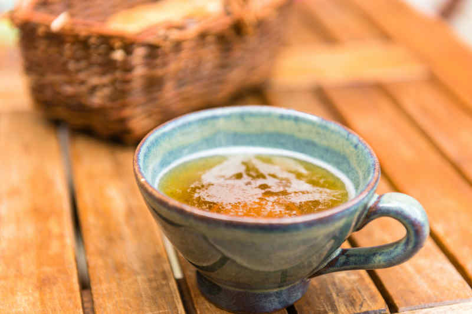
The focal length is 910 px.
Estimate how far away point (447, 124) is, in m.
0.601
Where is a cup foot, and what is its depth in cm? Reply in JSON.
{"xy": [251, 297], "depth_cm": 40.8}
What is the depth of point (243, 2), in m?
0.595
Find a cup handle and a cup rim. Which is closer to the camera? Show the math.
Cup handle: at (389, 250), depth ≈ 40.1 cm
Cup rim: at (251, 220), depth ≈ 36.3 cm
Compare the depths: 36.3 < 40.1
Closer to the camera: cup rim
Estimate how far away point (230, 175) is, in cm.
43.4
